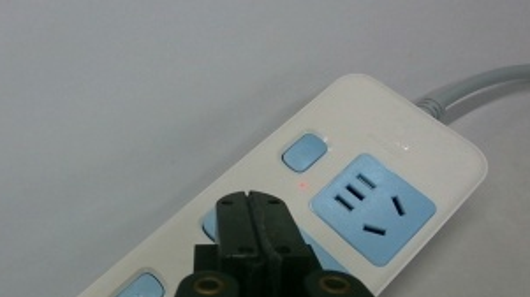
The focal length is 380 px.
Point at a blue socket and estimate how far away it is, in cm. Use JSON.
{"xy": [372, 206], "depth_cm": 14.2}
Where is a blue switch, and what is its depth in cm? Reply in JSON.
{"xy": [305, 150], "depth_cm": 15.4}
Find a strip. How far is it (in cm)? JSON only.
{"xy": [390, 152], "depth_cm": 15.2}
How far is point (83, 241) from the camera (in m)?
0.17
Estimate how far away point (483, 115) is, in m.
0.19
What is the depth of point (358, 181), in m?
0.15
